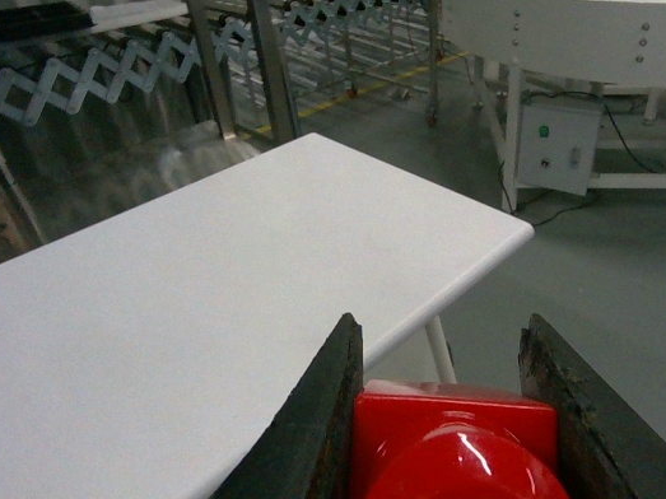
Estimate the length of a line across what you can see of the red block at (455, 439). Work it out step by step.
Real size ≈ 3.1 cm
Endpoints: (353, 439), (555, 439)
Apparent size = 555 − 353 = 202 px
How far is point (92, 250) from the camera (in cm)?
69.5
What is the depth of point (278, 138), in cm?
131.0
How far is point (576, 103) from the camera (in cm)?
165.0
